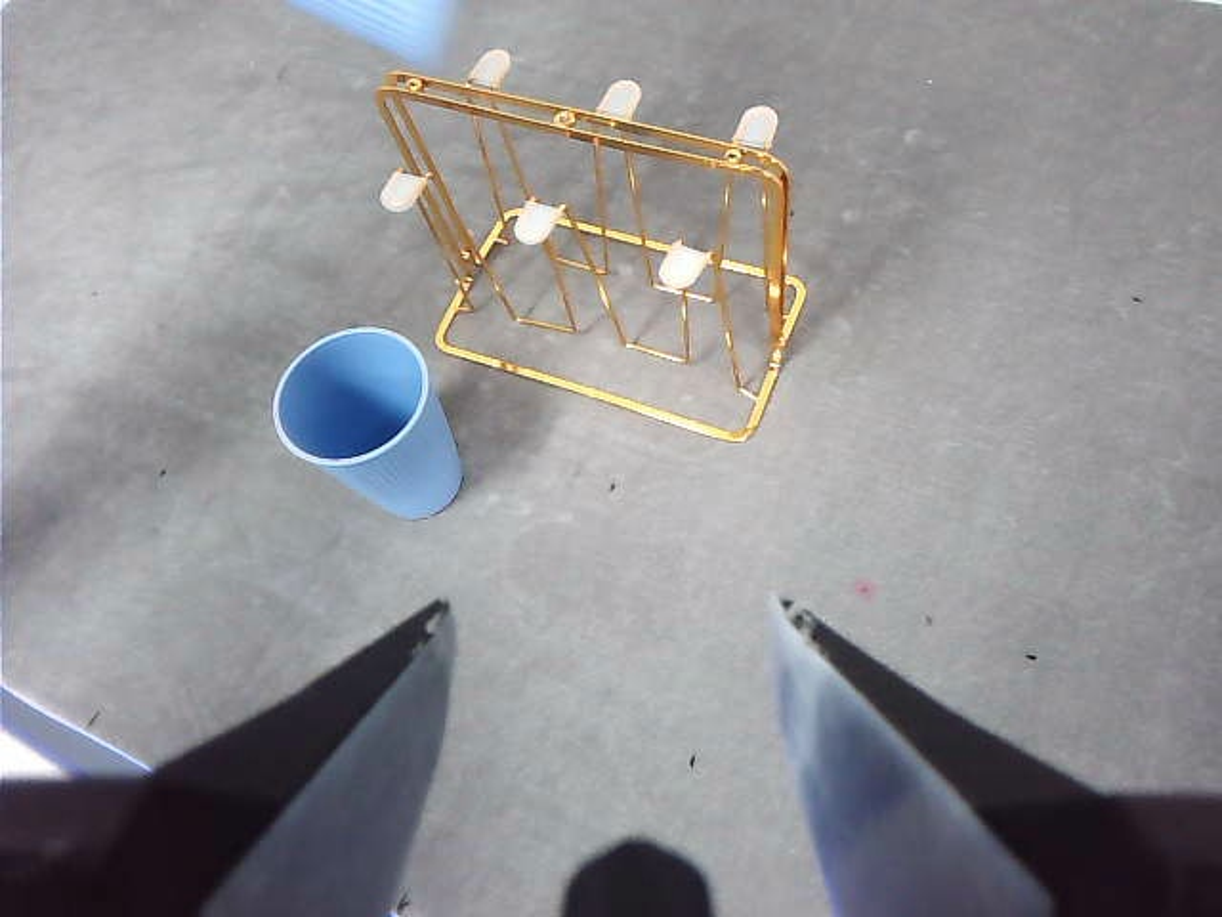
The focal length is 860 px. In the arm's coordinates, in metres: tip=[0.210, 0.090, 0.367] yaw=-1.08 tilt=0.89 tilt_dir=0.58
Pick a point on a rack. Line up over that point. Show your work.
Rack: pixel (592, 392)
Where the gripper would land: (691, 868)
Offset right in the image ≈ -0.056 m
Offset up in the image ≈ 0.276 m
Image right, in the arm's axes = (cos(yaw), sin(yaw)) = (cos(-1.08), sin(-1.08)) = (0.471, -0.882)
Image up, in the arm's axes = (-sin(yaw), cos(yaw)) = (0.882, 0.471)
Move = offset right × image right + offset up × image up = -0.056 × (0.471, -0.882) + 0.276 × (0.882, 0.471) = (0.217, 0.179) m
Target = tip + move = (0.210, 0.090) + (0.217, 0.179) = (0.427, 0.269) m
Length of the move = √(0.217² + 0.179²) = 0.281 m
Lined up to begin with (within 0.02 m)? 0.281 ≥ 0.02, so no
